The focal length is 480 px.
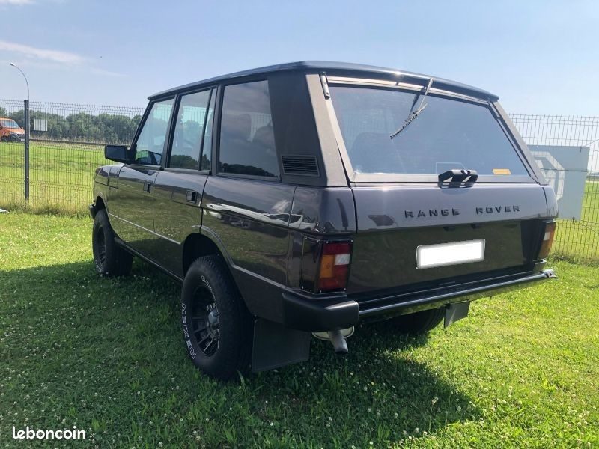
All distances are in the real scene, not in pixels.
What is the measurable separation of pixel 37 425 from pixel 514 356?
10.7 ft

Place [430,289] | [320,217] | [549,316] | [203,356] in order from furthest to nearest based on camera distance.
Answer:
1. [549,316]
2. [203,356]
3. [430,289]
4. [320,217]

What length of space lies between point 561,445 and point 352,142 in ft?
6.56

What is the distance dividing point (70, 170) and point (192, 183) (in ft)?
30.3

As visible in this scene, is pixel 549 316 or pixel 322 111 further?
pixel 549 316

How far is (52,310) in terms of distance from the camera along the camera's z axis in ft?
13.9

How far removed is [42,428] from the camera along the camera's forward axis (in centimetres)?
258

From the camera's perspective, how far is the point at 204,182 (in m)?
3.12

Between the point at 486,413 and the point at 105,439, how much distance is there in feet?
7.15

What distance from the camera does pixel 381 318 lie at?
8.29 ft

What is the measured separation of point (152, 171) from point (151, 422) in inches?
82.6

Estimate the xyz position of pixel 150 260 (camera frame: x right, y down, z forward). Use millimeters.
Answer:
(-1297, 309, 4125)

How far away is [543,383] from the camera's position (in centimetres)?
323

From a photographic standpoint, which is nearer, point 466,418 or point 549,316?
point 466,418

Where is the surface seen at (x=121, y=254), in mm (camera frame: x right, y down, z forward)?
(-1911, 326, 5105)

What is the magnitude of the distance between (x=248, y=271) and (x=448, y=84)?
1.76 meters

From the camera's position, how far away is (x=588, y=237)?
26.6 ft

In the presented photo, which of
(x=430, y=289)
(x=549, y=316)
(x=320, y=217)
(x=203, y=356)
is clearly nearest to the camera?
(x=320, y=217)

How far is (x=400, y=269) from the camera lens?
2.50m

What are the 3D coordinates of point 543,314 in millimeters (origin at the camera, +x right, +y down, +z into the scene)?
(2378, 880, 4637)

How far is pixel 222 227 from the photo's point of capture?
287cm

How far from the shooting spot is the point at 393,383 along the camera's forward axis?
10.4 ft

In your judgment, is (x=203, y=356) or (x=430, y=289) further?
(x=203, y=356)
